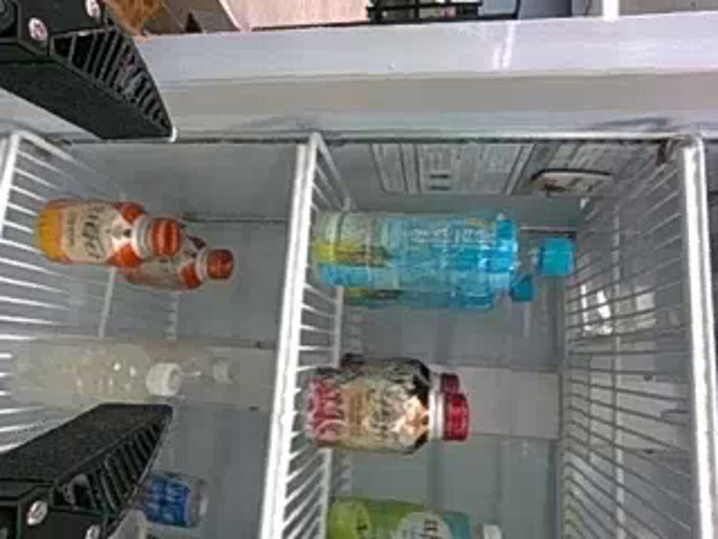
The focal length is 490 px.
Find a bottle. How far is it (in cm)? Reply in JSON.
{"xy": [97, 232], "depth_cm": 45.0}
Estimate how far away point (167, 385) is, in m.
0.436
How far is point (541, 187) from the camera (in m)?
0.490
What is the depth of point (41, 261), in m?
0.499
